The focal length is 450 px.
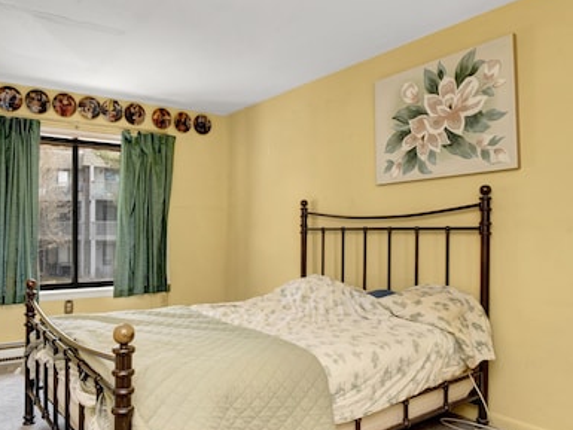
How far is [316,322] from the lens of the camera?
2705mm

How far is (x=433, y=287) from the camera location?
9.39 feet

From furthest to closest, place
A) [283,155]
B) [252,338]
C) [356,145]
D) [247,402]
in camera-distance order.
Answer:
[283,155], [356,145], [252,338], [247,402]

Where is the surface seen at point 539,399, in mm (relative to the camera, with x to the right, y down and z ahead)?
(1361, 1009, 2563)

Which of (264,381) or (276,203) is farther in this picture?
(276,203)

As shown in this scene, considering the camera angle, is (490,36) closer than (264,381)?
No

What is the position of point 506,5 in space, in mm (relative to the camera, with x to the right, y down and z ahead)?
(1242, -1193, 2777)

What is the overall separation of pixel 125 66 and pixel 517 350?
10.7 feet

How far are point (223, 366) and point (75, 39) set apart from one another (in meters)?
2.42

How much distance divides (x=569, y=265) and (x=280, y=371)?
5.48ft

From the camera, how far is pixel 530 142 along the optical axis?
265 cm

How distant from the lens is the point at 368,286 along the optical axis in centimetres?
342

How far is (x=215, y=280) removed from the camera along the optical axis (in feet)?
16.0

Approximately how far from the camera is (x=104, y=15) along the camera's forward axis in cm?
263

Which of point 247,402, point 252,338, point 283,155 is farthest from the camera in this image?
point 283,155

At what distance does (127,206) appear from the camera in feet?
14.0

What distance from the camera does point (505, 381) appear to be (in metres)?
2.70

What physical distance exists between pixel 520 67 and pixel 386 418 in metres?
2.04

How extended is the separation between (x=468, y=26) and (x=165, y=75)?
2203mm

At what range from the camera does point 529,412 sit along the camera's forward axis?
102 inches

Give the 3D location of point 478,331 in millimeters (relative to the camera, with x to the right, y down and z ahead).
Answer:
(1068, 660, 2639)

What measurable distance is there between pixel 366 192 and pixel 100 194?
2600 mm

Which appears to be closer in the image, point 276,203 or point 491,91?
point 491,91
